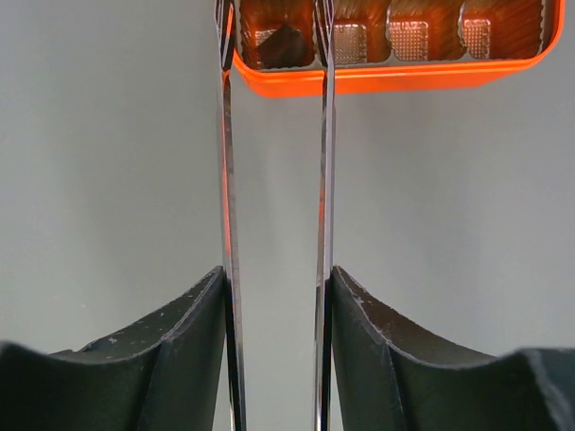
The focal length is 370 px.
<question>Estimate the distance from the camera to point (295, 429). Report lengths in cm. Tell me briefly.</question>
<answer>About 29.8 cm from the camera.</answer>
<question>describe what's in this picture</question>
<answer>Two long, thin metal gripper fingers with black mounts reach over a plain grey surface toward an orange compartmented tray at the top, which has a dark brown piece in its left compartment.</answer>
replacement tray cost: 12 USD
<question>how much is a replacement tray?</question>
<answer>A replacement tray costs 12 USD.</answer>
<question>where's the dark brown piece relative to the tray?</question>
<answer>The dark brown piece is inside the tray, in the compartment at its left end.</answer>
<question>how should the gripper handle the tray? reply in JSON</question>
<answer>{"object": "orange tray", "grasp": "pinch one outer wall by the rim", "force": "gentle", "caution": "keep it level so nothing tips out of the compartments"}</answer>
